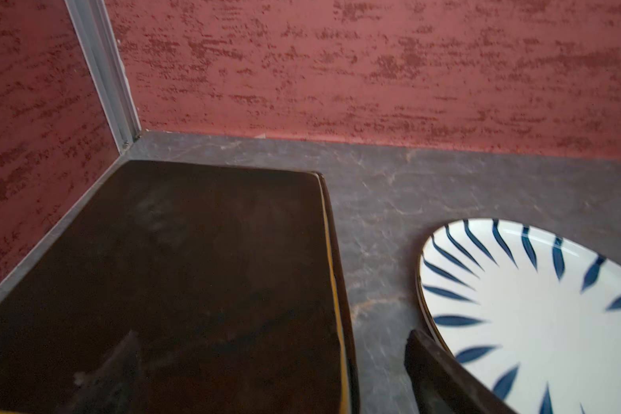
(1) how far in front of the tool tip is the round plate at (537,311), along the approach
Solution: 91 millimetres
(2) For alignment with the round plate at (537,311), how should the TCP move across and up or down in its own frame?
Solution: 219 millimetres right; 91 millimetres down
